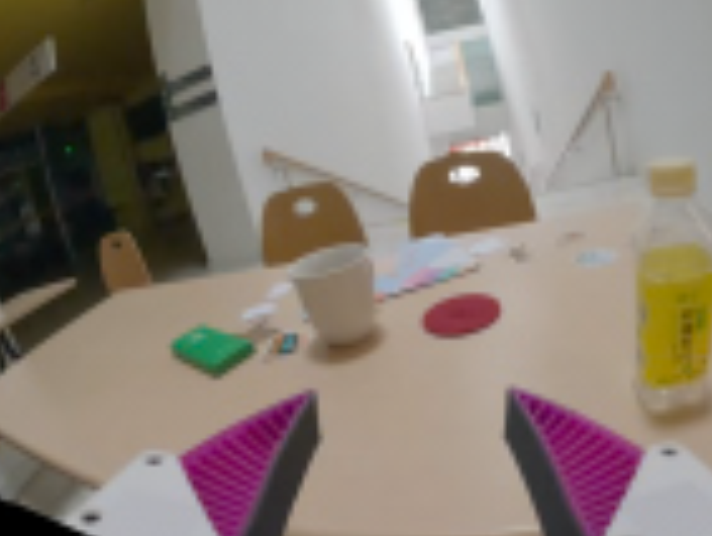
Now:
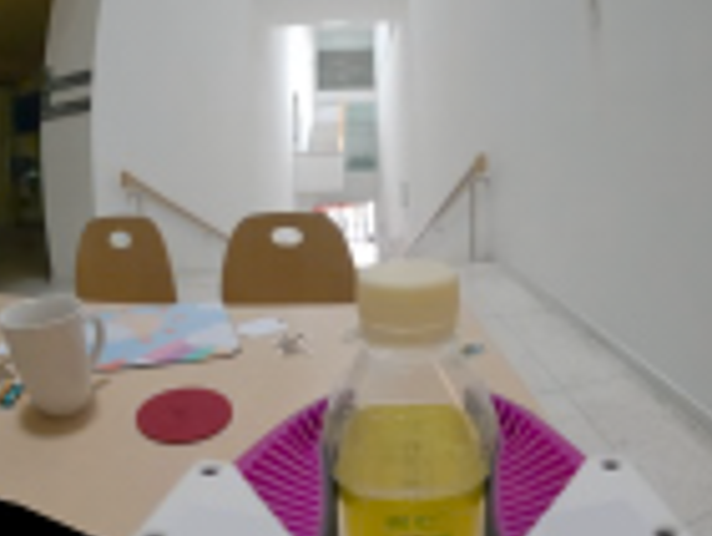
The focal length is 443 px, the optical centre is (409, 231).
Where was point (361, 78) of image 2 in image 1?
[467, 15]
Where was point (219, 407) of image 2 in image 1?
[488, 303]
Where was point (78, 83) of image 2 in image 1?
[198, 80]
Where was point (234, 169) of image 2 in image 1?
[367, 125]
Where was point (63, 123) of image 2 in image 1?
[191, 120]
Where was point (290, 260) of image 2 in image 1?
[471, 194]
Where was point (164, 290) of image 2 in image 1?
[354, 243]
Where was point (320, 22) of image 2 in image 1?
out of view
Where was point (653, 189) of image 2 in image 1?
out of view
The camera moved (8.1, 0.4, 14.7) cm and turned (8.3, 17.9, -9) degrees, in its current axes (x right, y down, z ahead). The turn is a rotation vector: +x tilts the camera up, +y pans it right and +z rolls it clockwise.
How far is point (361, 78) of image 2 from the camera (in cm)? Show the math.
Match in image 1: (467, 15)
Lens distortion: too large to triangulate
Depth by eye ~ 613.2 cm
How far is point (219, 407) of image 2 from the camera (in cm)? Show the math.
Match in image 1: (488, 303)
Lens distortion: too large to triangulate
Depth by eye ~ 33.4 cm
